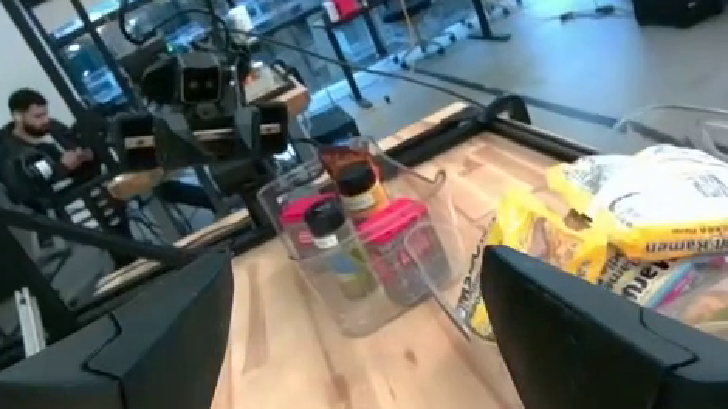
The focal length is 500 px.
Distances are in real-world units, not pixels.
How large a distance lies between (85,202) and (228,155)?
1.50 metres

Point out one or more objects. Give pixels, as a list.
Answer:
- person [37, 130]

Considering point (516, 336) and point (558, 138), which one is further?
point (558, 138)

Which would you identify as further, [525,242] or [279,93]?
[279,93]

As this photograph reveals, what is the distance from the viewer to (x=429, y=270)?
496mm

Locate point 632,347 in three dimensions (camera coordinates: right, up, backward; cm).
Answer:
(3.7, -2.0, -7.3)

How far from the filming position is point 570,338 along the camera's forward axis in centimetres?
8.8

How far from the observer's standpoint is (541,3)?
4769 millimetres

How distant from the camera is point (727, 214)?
0.33 m

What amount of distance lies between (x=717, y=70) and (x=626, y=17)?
4.604 ft

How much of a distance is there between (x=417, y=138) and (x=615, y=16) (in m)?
3.75

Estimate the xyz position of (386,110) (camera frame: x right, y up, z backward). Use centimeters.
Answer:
(16.3, 72.7, -392.3)

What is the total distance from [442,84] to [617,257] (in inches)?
151.06

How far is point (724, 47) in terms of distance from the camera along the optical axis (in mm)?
2791

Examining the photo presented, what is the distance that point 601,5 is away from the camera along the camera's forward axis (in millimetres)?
4131

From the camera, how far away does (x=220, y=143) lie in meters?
0.54

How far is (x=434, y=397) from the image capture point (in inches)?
15.80
